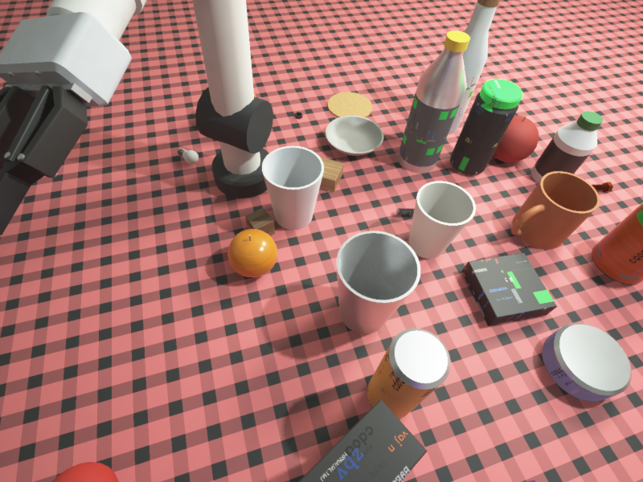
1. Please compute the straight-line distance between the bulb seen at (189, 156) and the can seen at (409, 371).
Roughly 0.48 m.
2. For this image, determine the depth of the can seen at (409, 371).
Roughly 0.31 m.
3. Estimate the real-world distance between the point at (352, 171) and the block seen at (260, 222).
Roughly 0.20 m.
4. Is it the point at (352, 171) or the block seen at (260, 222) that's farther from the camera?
The point at (352, 171).
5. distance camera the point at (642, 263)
Roughly 0.49 m.
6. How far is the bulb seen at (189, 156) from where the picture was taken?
Roughly 0.61 m.
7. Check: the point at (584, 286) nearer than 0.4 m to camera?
No.
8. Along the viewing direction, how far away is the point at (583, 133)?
Roughly 0.56 m.
